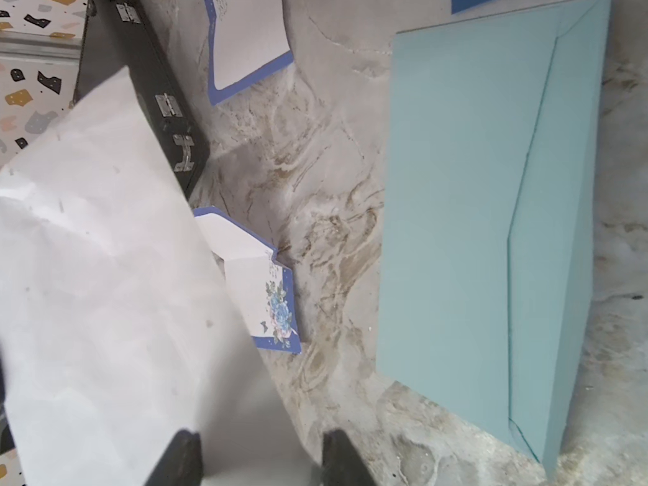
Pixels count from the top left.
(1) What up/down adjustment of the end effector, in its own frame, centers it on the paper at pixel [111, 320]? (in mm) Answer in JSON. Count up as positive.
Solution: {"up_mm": 16}
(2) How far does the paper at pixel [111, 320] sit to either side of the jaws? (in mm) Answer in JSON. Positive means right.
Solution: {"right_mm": -40}
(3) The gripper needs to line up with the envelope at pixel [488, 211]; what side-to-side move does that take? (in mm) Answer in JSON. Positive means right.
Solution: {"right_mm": 125}
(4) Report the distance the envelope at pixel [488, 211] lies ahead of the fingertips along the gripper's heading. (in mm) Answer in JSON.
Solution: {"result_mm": 149}
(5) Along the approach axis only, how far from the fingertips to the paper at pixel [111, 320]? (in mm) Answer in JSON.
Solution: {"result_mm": 23}
